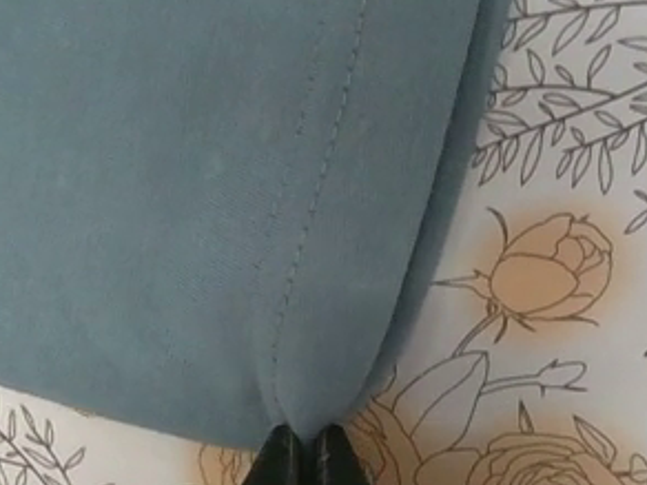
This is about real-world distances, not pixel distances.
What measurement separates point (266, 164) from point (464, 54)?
0.04 metres

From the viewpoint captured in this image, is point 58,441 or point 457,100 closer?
point 457,100

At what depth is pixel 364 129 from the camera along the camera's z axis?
138mm

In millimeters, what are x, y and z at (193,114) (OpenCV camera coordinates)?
(-21, -20, 144)

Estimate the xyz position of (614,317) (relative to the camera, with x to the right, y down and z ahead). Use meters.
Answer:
(0.045, 0.012, 0.136)

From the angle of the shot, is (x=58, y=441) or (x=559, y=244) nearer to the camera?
(x=559, y=244)

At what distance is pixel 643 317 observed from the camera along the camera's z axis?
13.5 centimetres

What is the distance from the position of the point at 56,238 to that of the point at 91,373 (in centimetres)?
2.5

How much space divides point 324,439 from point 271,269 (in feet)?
0.10

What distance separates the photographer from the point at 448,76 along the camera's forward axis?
0.440 ft

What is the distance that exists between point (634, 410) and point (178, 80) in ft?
0.30

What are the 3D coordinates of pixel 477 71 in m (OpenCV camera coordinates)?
(0.023, -0.025, 0.134)

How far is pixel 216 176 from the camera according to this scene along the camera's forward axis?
14.4 centimetres

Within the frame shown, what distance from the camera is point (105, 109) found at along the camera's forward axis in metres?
0.15

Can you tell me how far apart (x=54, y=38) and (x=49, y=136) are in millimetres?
16

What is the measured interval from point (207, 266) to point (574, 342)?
61mm

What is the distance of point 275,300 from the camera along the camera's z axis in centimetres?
14.5

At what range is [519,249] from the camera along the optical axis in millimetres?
137

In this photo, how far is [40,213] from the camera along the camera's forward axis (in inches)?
5.98

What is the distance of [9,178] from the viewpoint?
15.2 cm
